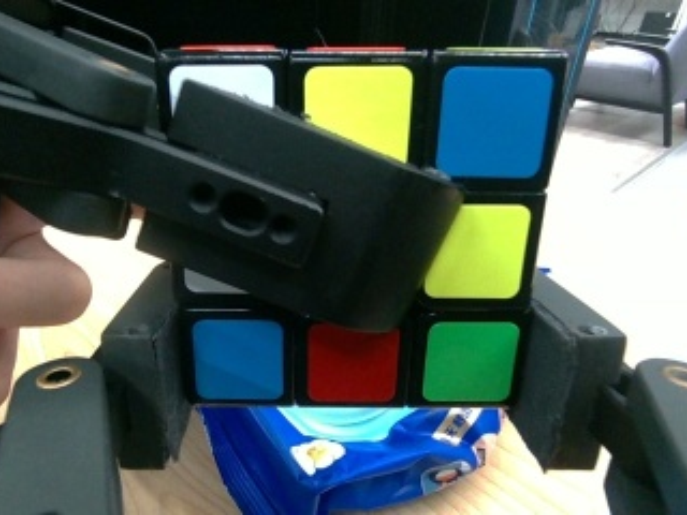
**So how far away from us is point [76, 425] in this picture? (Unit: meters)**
0.053 meters

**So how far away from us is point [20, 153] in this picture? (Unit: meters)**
0.046 meters

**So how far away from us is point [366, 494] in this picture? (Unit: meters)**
0.163 meters

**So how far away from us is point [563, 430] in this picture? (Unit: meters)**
0.076 meters

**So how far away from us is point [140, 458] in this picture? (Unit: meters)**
0.071 meters

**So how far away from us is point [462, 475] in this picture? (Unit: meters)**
0.182 meters

